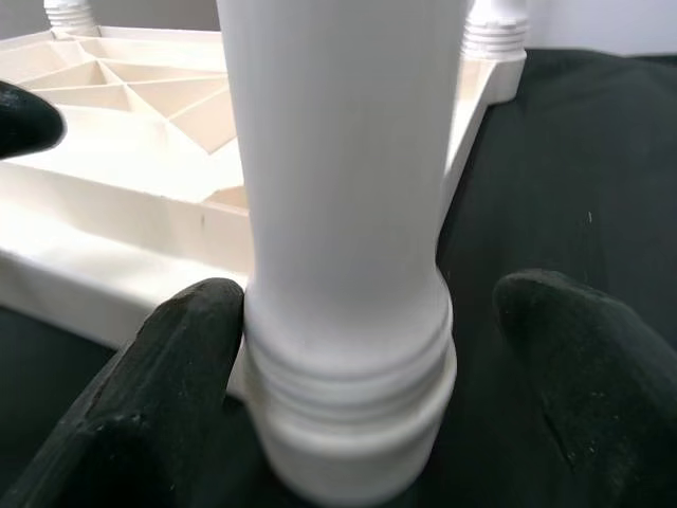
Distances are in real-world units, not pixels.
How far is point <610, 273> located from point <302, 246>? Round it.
My estimate is 6 in.
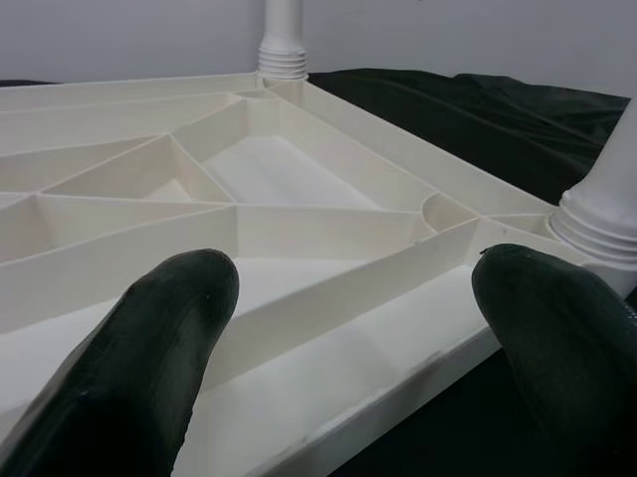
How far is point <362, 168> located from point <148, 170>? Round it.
My estimate is 6 in.
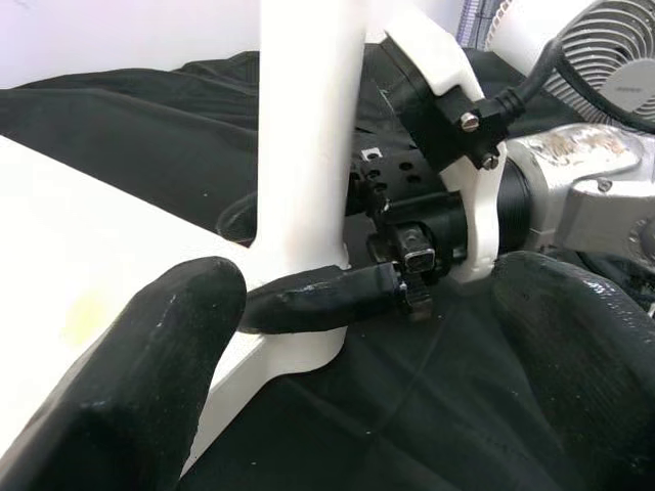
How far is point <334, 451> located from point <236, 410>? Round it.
My estimate is 2 in.
